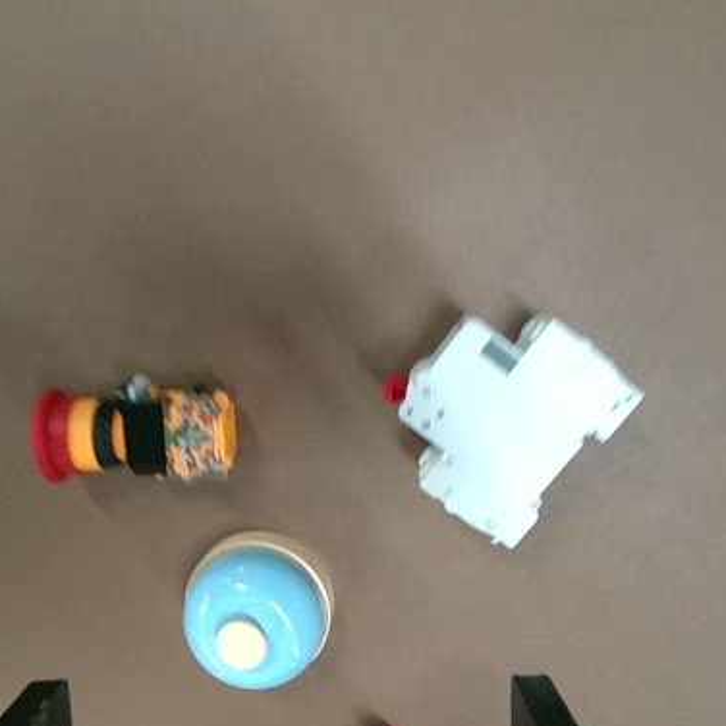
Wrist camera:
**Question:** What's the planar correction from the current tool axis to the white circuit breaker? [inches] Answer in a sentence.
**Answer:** Relative to where the gripper currently aims, the white circuit breaker lies 2.8 inches right and 2.0 inches up.

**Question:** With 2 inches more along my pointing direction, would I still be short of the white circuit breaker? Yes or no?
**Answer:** Yes

